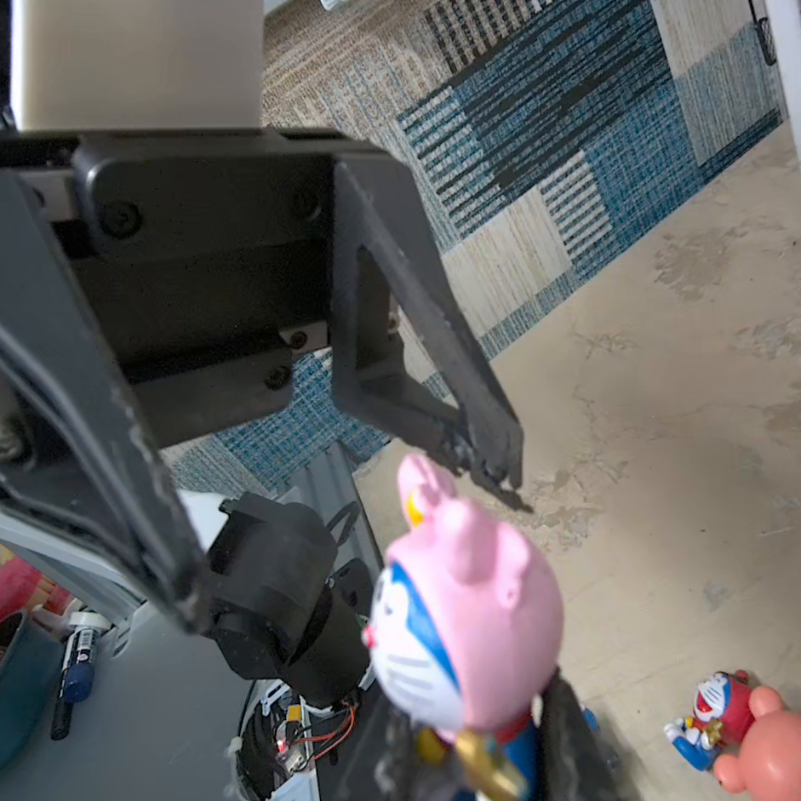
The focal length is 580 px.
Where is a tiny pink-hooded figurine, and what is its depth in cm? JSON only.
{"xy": [462, 637], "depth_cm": 7.2}
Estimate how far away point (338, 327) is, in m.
0.160
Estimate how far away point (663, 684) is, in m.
0.314
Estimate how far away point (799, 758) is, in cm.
22.8
